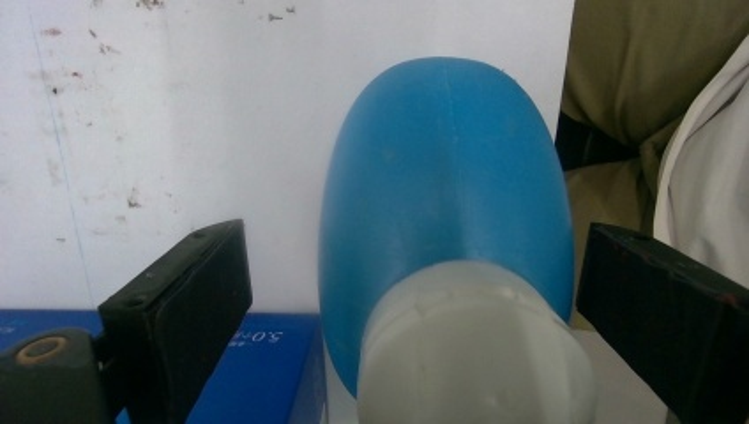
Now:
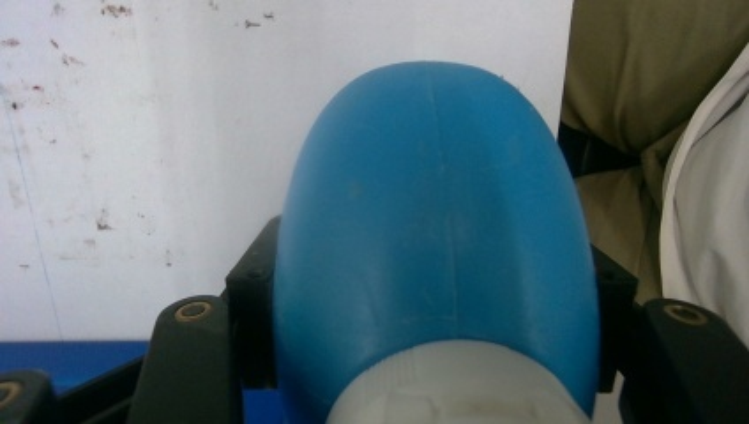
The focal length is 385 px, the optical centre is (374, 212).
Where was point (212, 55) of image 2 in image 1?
[238, 46]
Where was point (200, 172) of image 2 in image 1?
[224, 155]
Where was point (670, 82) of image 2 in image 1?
[669, 76]
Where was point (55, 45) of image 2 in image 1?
[93, 34]
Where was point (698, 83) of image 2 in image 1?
[696, 78]
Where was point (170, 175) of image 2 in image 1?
[196, 157]
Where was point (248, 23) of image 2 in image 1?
[271, 17]
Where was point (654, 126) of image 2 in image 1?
[653, 119]
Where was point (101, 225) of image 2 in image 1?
[132, 202]
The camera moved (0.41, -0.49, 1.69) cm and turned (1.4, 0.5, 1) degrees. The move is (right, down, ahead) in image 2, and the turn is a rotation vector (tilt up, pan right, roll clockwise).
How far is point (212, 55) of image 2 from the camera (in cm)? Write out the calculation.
Match in image 1: (238, 46)
Lens distortion: small
Without the rotation = (238, 46) rotated by (-1.4, -0.5, -1) degrees = (233, 59)
Parallax in x = 233 - 212 = 21 px
Pixels from centre = 233 - 374 = -141 px
Depth = (focal length * move right - pixels from centre * move ahead) / parallax = (385 * 0.41 - (-141) * 1.69) / 21 = (157.85 - (-238.29)) / 21 = 396.14 / 21 = 18.9 cm
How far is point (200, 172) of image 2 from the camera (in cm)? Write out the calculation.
Match in image 1: (224, 155)
Lens distortion: small
Without the rotation = (224, 155) rotated by (-1.4, -0.5, -1) degrees = (220, 167)
Parallax in x = 220 - 200 = 20 px
Pixels from centre = 220 - 374 = -154 px
Depth = (focal length * move right - pixels from centre * move ahead) / parallax = (385 * 0.41 - (-154) * 1.69) / 20 = (157.85 - (-260.26)) / 20 = 418.11 / 20 = 20.9 cm
